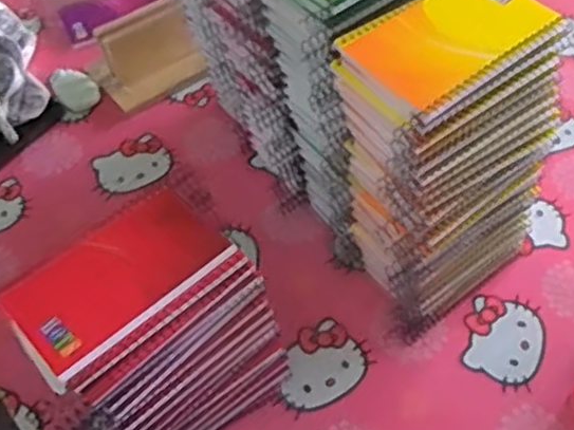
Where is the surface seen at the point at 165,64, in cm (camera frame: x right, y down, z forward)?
(-14.3, -18.0, 87.4)

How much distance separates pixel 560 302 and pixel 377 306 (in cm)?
17.0

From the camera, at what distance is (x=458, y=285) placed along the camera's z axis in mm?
612

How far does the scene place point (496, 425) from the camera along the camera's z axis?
574 millimetres

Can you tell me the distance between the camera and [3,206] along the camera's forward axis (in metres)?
0.79

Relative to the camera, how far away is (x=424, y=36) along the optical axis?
17.88 inches

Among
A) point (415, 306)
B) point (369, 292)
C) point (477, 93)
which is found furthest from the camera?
point (369, 292)

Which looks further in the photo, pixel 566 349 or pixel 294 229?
pixel 294 229

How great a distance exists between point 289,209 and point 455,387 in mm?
248

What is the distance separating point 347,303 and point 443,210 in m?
0.19

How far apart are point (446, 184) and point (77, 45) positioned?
24.43 inches

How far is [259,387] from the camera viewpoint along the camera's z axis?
595 millimetres

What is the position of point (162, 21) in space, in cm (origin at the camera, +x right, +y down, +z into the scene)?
(-14.3, -22.5, 85.0)

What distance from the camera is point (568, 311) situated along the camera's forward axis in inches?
24.70

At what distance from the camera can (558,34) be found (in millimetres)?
448

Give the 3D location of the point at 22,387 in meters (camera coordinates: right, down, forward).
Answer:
(-0.226, 0.149, 0.665)

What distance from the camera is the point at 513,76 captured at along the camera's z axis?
445 mm

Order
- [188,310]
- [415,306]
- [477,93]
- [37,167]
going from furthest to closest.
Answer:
[37,167] > [415,306] > [188,310] > [477,93]

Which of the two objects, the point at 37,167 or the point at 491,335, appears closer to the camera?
the point at 491,335

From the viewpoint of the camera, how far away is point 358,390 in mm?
611

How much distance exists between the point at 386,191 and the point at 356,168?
9.7 cm

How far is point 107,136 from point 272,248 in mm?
247

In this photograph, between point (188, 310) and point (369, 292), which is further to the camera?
point (369, 292)
